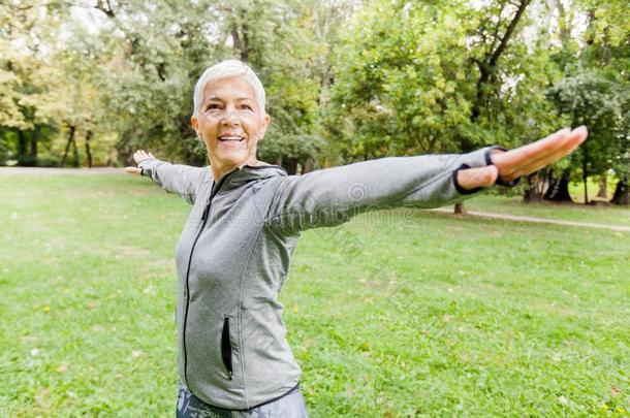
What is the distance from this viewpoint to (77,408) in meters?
3.61

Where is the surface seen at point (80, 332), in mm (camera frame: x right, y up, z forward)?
(-2610, -1377, 4930)

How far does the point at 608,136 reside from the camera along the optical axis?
16.0 m

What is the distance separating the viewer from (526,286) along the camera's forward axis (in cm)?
735

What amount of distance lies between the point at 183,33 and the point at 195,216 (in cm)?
1890

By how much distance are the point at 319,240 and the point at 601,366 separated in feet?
22.4

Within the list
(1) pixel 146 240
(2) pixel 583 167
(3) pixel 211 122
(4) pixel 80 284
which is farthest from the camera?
(2) pixel 583 167

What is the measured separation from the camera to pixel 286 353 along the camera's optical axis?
5.26ft

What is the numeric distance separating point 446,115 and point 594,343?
8961 mm

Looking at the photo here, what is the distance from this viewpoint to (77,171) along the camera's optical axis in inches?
1300

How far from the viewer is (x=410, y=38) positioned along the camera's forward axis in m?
13.7

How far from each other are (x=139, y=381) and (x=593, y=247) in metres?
11.3

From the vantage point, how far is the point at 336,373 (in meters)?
4.20

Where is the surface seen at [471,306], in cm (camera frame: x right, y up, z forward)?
(214, -133, 608)

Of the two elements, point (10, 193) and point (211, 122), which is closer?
point (211, 122)

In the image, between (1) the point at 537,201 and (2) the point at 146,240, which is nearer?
(2) the point at 146,240

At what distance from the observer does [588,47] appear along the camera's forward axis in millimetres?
16797

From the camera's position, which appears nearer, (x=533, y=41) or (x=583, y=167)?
(x=533, y=41)

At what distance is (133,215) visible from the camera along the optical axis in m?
13.5

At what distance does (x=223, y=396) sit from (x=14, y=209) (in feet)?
50.0

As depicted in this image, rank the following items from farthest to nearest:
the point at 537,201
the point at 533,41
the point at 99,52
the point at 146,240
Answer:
the point at 537,201, the point at 99,52, the point at 533,41, the point at 146,240

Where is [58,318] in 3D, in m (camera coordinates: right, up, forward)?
(-3.10, -1.32, 5.36)

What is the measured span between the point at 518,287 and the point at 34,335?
22.5ft
